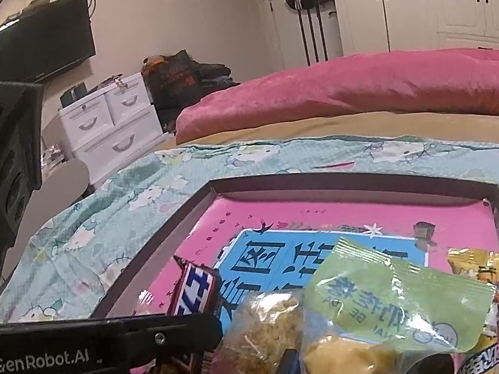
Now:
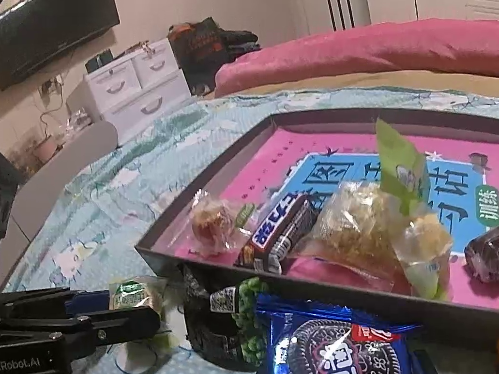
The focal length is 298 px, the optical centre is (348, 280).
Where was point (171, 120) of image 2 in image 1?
[128, 172]
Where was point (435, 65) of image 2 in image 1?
[395, 104]
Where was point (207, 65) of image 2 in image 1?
[180, 100]
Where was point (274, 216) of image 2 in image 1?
hidden
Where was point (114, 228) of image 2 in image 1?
[70, 296]
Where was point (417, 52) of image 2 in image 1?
[376, 92]
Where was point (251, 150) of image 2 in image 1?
[188, 225]
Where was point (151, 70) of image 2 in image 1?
[123, 106]
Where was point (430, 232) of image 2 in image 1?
[331, 370]
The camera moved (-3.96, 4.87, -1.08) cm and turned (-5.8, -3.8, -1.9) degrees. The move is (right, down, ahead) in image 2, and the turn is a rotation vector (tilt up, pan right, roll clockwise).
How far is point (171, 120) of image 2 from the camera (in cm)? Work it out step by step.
Same point in image 1: (128, 172)
Lens distortion: too large to triangulate
Estimated depth ≈ 43.4 cm
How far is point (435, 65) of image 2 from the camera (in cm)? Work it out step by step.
Same point in image 1: (395, 104)
Lens distortion: too large to triangulate
Estimated depth ≈ 45.3 cm
